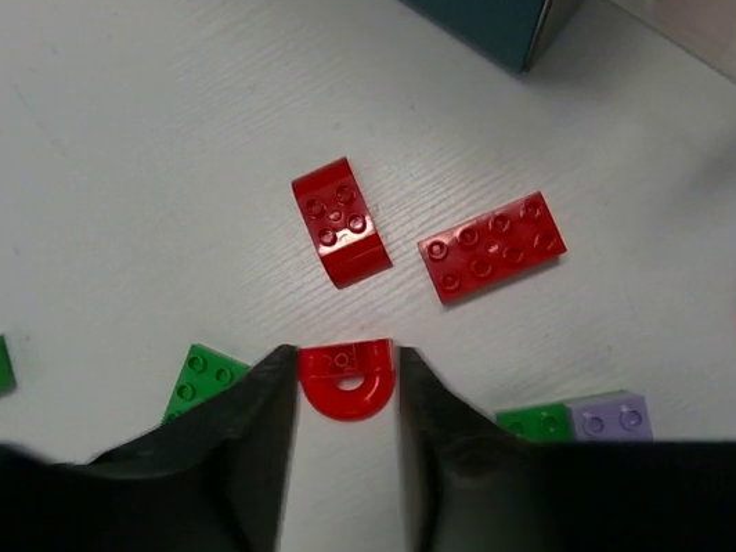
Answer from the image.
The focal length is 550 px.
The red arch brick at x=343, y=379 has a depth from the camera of eleven inches.
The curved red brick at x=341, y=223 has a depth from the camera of eleven inches.
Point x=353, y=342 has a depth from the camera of eleven inches.
